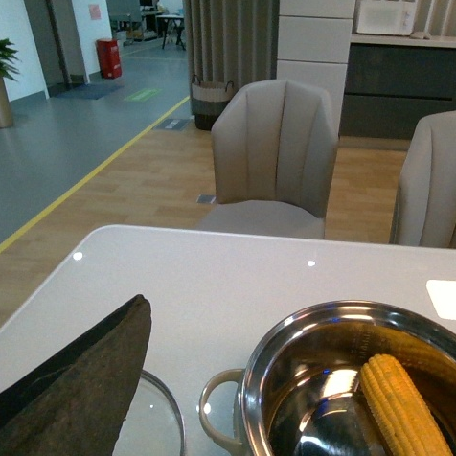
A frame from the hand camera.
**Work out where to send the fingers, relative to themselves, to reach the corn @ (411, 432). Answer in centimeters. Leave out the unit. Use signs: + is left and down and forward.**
(-11.7, +25.8, +12.8)

